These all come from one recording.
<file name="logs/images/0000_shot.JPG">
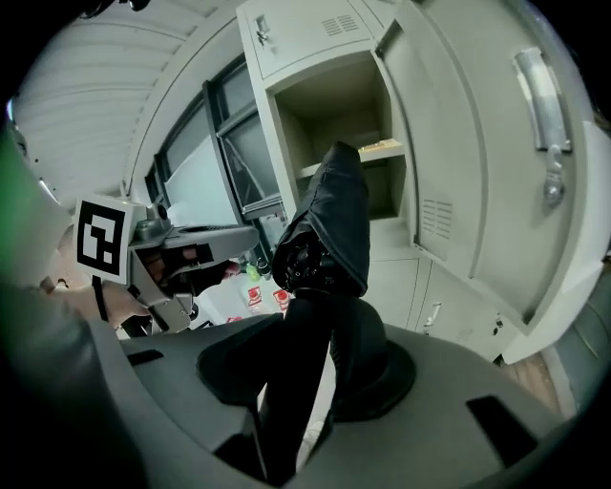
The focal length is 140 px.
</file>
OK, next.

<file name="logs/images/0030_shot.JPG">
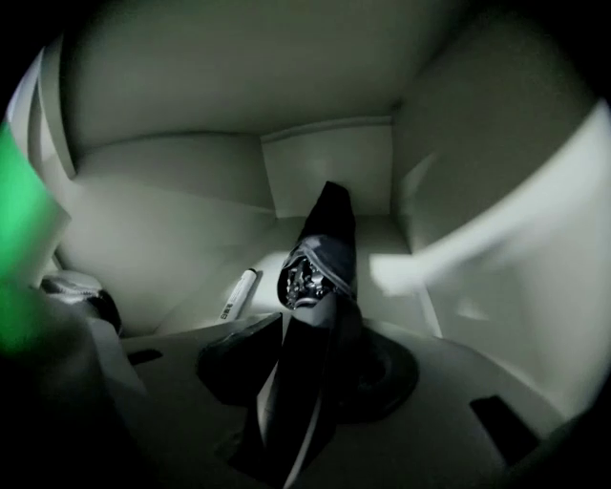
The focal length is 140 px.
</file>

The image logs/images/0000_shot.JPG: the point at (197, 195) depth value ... 5 ft.
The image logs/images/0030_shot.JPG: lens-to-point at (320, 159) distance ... 1 ft.
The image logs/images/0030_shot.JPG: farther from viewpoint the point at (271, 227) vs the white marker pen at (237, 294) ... The point at (271, 227).
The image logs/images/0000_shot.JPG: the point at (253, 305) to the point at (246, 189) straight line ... 3 ft.
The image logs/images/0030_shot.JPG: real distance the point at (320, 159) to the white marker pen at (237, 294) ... 1 ft.
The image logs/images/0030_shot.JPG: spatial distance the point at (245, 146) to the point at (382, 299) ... 1 ft.
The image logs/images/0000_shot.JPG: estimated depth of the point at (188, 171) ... 5 ft.
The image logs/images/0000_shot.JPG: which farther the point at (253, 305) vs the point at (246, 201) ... The point at (246, 201).
